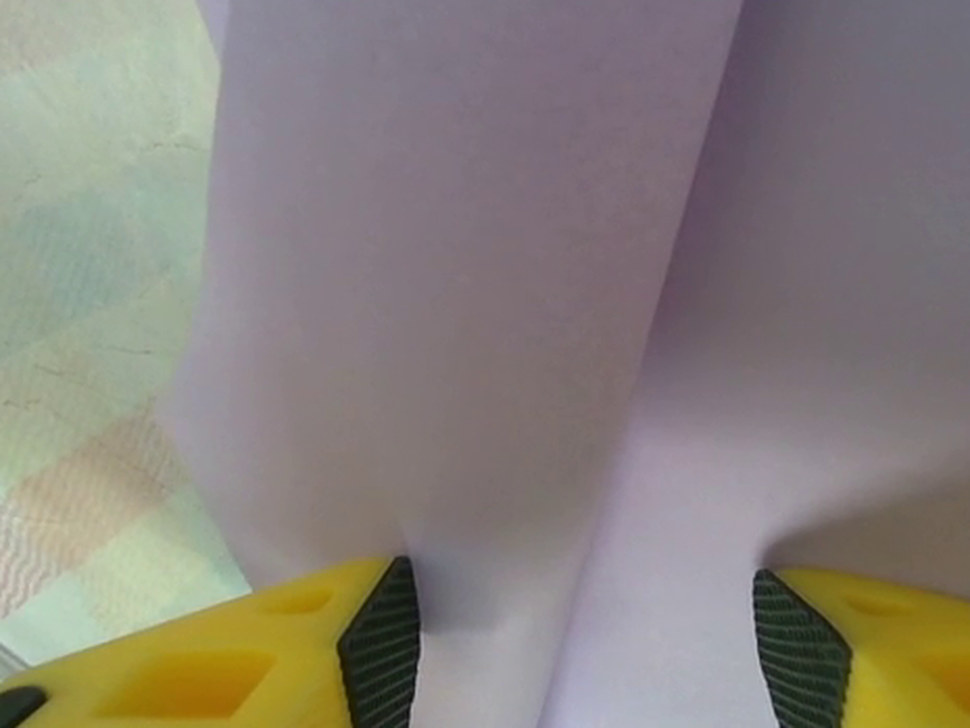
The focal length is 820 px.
How far to the left or right of where the gripper is pointing is the paper at pixel (x=956, y=353)? Right by 2.8 cm.
In the end effector frame, what up/down move lines me up with the paper at pixel (x=956, y=353)? Up by 4.0 cm.
